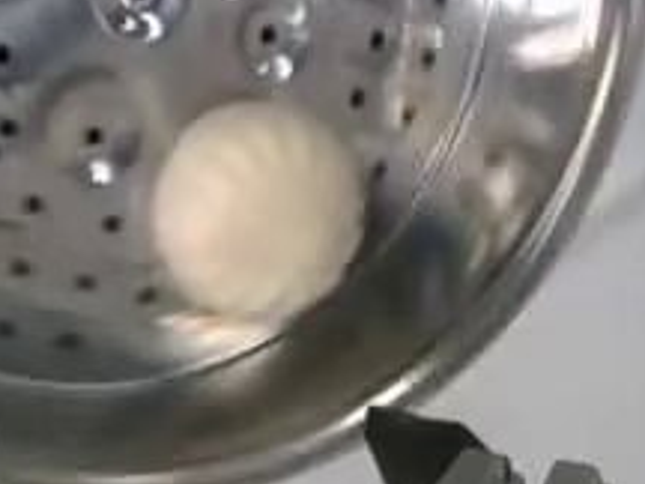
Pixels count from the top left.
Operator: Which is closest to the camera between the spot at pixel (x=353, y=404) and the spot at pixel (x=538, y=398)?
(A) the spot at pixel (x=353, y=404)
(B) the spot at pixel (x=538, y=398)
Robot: (A)
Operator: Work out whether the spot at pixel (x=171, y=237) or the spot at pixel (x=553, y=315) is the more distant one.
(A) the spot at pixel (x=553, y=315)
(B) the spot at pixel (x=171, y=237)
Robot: (A)
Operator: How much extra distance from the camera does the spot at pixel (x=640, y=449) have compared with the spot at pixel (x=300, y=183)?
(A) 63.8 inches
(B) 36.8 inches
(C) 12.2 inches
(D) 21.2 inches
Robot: (C)
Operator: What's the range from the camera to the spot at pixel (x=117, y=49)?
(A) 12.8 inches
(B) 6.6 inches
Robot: (A)
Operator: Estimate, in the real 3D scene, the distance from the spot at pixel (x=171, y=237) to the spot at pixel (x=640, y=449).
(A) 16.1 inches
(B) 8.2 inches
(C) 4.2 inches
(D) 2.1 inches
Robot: (A)
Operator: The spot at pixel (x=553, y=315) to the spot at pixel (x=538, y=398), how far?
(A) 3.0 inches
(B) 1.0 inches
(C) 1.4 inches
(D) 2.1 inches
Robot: (D)
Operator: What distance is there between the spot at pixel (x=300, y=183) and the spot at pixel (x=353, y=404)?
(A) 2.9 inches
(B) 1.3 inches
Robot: (A)
